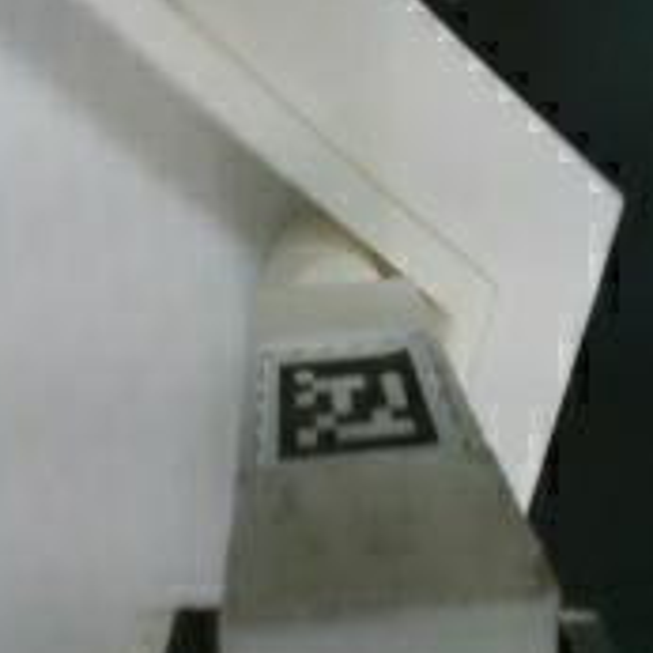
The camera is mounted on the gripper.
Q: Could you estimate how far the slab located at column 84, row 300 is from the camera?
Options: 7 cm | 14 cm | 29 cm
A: 14 cm
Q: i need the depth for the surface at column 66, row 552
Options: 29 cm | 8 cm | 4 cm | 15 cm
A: 15 cm
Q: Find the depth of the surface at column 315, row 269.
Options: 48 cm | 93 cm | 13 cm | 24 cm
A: 13 cm
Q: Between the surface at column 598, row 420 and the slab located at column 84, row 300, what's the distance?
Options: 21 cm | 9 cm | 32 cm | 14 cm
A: 14 cm
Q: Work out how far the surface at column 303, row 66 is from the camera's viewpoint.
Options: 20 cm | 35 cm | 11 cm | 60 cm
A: 11 cm
